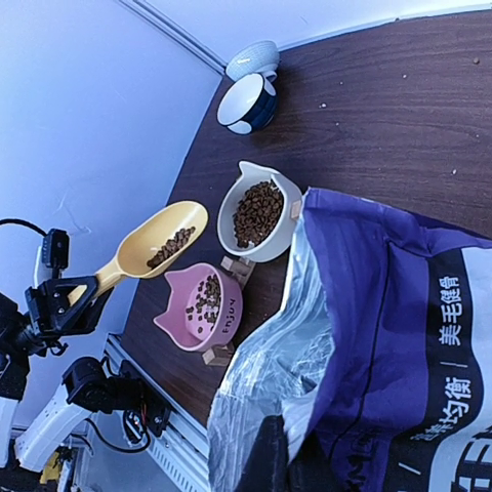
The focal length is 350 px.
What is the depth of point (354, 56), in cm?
51.4
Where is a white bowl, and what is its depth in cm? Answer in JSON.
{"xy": [259, 58], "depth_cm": 57.5}
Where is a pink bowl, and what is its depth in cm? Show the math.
Pixel: (187, 338)
Edge pixels: (189, 350), (210, 265)
Apparent span = sqrt((210 - 189)^2 + (350 - 265)^2) = 88 px
Actual span ≈ 12.8 cm
Distance from the camera = focal length * actual span / apparent span = 350 * 12.8 / 88 = 50.9 cm
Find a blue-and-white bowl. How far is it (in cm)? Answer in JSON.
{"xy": [248, 107], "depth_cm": 53.9}
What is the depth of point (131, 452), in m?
0.548
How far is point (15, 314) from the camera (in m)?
0.368
